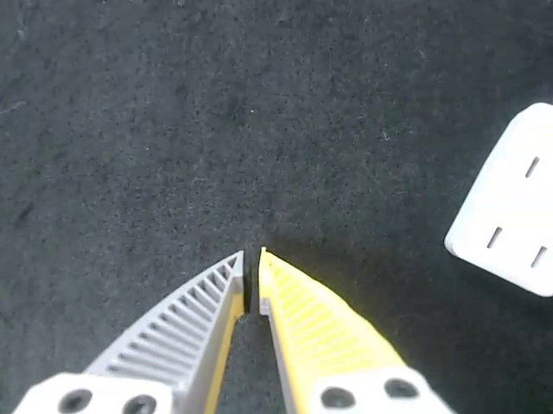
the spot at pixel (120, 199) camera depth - 5.5 inches
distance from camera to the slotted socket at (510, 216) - 4.3 inches
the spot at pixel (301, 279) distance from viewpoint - 4.2 inches
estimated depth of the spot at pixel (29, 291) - 5.6 inches
